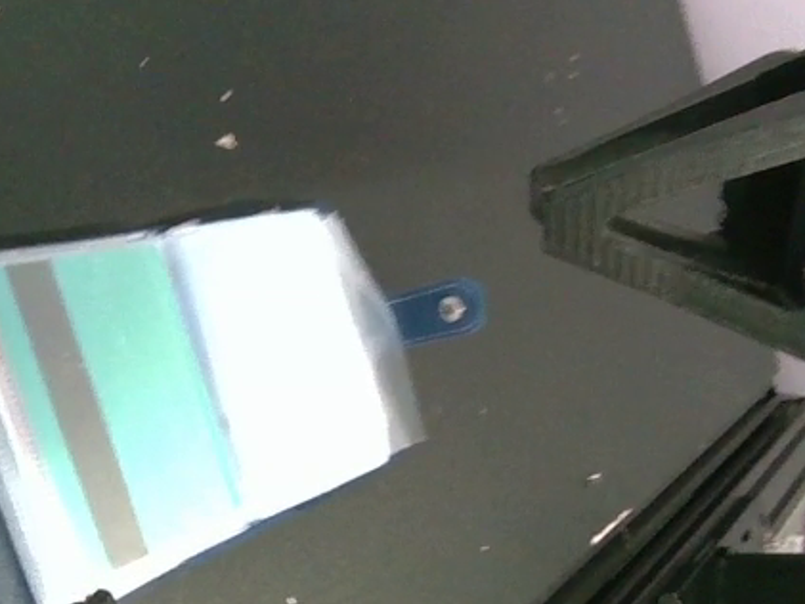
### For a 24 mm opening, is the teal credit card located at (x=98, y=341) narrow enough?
no

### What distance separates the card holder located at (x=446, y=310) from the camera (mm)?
approx. 273 mm

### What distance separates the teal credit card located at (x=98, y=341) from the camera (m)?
approx. 0.207 m

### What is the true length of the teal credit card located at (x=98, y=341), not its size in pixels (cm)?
approx. 8.9 cm

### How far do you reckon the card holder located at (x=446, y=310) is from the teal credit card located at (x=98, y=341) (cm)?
approx. 12.2 cm

